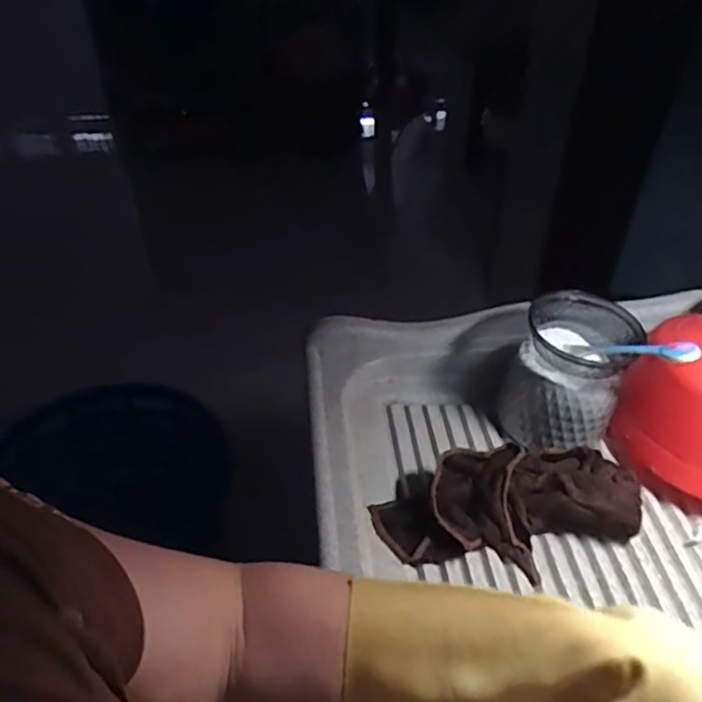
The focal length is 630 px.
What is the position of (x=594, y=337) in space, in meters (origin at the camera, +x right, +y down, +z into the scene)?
(0.230, -0.013, 0.596)

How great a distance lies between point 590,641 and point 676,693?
0.147ft

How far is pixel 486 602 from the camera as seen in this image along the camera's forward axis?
0.351 m

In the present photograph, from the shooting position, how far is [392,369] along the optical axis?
641mm

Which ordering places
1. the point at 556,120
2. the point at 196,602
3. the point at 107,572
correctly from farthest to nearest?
the point at 556,120, the point at 196,602, the point at 107,572

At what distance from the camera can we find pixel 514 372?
58.8 cm

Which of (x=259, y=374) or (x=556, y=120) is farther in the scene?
(x=556, y=120)

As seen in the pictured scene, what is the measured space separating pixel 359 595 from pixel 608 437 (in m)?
0.352

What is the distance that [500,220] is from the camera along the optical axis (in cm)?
212.2

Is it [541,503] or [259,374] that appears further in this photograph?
[259,374]

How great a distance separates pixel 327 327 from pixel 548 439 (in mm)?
234

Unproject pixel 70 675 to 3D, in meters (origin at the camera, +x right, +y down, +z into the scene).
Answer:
(-0.099, 0.115, 0.224)

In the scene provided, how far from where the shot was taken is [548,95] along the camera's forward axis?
1.695m

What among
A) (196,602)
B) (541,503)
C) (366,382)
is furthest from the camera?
(366,382)

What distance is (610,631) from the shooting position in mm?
339

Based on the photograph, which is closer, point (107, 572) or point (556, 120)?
point (107, 572)

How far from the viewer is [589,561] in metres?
0.518

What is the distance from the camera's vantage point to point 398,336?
648 millimetres

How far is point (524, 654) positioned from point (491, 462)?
20.8cm

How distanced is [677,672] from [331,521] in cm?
25.3

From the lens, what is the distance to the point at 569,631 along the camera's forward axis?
33.7cm

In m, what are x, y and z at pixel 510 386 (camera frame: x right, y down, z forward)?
(0.150, 0.034, 0.595)

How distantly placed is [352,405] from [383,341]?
81 mm
